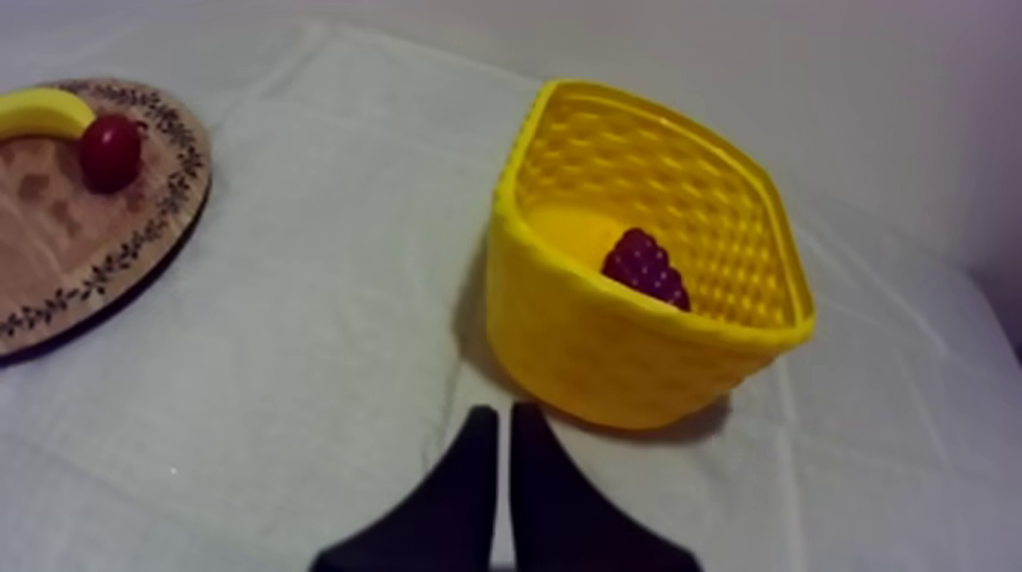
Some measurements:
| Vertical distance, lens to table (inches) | 10.4 |
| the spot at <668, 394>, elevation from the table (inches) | 2.0 |
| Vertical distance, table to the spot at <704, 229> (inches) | 1.7 |
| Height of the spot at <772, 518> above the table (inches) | 0.0 |
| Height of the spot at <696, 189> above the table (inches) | 2.4 |
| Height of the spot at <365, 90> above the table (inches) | 0.0 |
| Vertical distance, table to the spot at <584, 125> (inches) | 3.0 |
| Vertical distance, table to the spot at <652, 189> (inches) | 1.7 |
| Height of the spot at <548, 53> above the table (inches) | 1.3 |
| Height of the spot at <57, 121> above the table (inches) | 0.8 |
